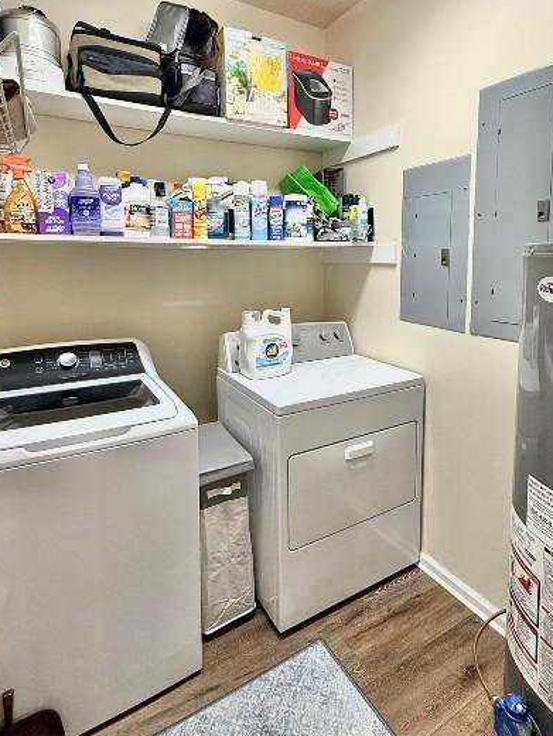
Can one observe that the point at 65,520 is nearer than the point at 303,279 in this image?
Yes

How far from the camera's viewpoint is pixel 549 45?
117cm

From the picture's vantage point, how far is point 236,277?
2.24 metres

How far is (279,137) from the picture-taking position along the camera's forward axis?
199 cm

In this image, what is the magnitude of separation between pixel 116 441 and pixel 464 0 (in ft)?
6.45

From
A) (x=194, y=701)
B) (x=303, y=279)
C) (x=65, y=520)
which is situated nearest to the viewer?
(x=65, y=520)

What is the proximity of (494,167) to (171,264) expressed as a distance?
1465mm

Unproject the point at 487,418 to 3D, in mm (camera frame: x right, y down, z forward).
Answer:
(805, 181, 1622)

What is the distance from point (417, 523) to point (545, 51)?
6.29ft

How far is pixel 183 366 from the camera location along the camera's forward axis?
7.30 feet

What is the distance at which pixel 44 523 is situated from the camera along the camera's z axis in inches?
52.9

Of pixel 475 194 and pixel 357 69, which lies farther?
pixel 357 69

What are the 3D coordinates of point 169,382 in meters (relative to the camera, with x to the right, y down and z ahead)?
(-0.51, 0.04, 2.21)

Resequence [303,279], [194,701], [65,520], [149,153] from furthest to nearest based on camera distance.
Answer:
[303,279] > [149,153] > [194,701] > [65,520]

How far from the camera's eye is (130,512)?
143 centimetres

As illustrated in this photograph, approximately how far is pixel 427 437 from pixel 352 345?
2.08 ft

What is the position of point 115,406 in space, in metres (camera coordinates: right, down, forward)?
(-0.58, 0.12, 1.72)

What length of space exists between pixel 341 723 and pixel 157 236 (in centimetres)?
173

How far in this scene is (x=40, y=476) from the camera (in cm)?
131

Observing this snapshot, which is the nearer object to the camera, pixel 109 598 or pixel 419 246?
pixel 109 598

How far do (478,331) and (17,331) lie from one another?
185cm

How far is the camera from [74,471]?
134cm

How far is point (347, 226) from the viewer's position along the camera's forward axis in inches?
79.0
